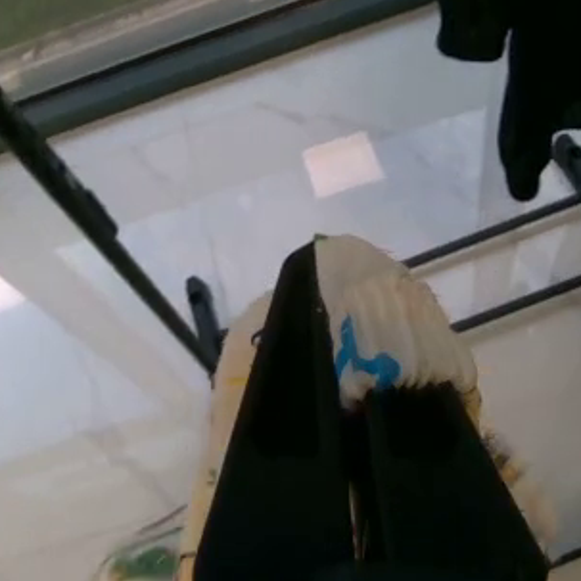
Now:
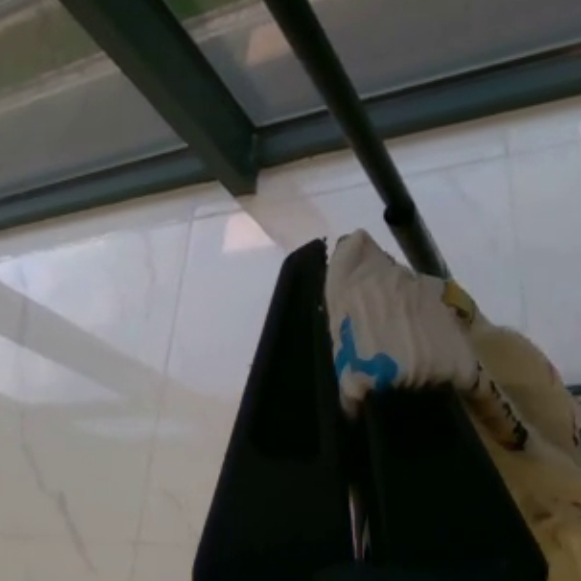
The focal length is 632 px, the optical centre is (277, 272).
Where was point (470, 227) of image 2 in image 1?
[160, 195]
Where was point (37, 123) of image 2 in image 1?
out of view
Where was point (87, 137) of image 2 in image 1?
out of view
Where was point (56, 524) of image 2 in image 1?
out of view
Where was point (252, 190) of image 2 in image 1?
out of view
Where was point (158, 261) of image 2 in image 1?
out of view
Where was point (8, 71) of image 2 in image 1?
out of view
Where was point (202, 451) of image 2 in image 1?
out of view
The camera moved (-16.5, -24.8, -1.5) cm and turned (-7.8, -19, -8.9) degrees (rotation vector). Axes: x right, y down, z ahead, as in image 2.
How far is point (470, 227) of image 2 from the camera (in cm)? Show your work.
Same point in image 1: (160, 195)
Lens distortion: small
Corrected for the turn = (160, 195) rotated by (7.8, 19, 8.9) degrees = (391, 104)
Parallax in y = 104 - 227 = -123 px
Pixels from centre = 104 - 272 = -168 px
Depth = (focal length * move down - pixels from centre * move ahead) / parallax = (632 * (-24.8) - (-168) * (-1.5)) / (-123) = (-15673.6 - 252) / (-123) = -15925.6 / (-123) = 129.5 cm
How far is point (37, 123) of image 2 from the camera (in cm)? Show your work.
Same point in image 1: out of view, so can't triangulate
Depth by eye ≈ 160.3 cm
